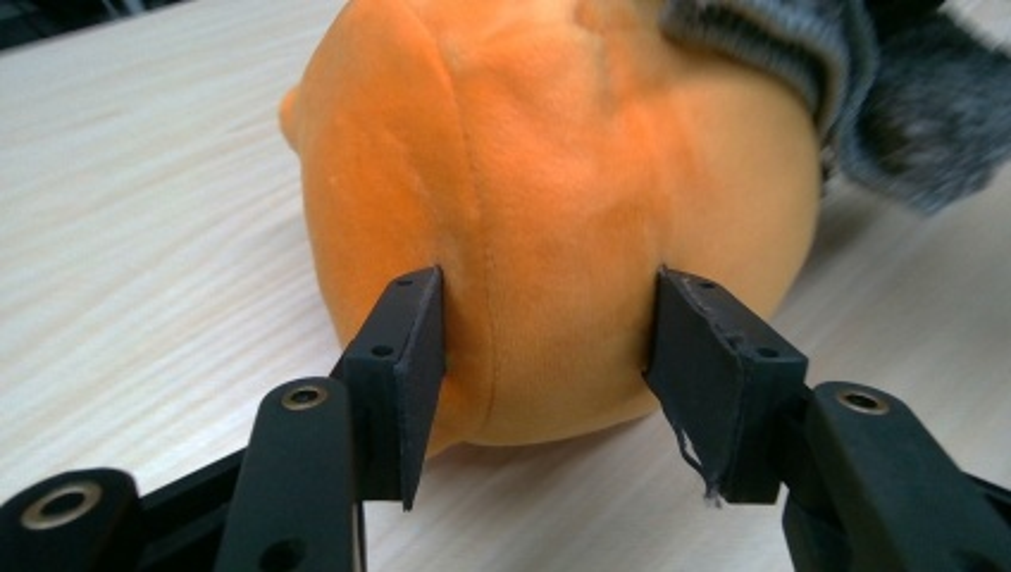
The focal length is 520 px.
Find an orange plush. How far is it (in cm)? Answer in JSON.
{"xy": [544, 151], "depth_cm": 10.8}
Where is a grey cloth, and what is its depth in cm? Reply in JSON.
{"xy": [900, 82], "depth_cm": 13.7}
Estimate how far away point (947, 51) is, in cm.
13.5
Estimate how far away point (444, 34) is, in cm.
11.0
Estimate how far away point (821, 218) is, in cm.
20.0
